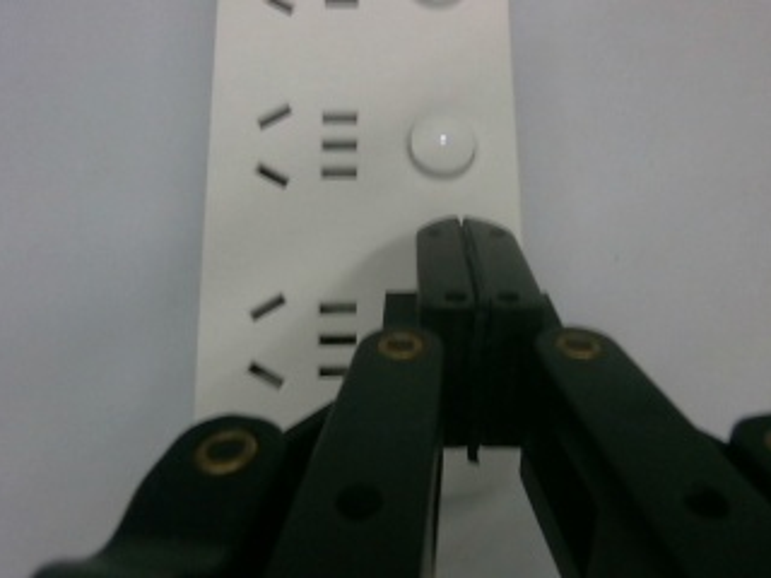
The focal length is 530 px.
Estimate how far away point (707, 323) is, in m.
0.141
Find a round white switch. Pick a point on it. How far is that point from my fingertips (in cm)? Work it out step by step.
Where the fingertips would meet: pixel (470, 298), depth ≈ 11.2 cm
Round white switch: pixel (442, 145), depth ≈ 11.6 cm
Forward = object depth - fingertip depth = 11.6 - 11.2 = 0.4 cm
Right of the fingertips ≈ -0.6 cm
Down from the fingertips ≈ -3.4 cm
Total distance = √(forward² + right² + down²) = √(0.4² + (-0.6)² + (-3.4)²) = 3.5 cm
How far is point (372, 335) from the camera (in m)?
0.078
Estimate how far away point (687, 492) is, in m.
0.051
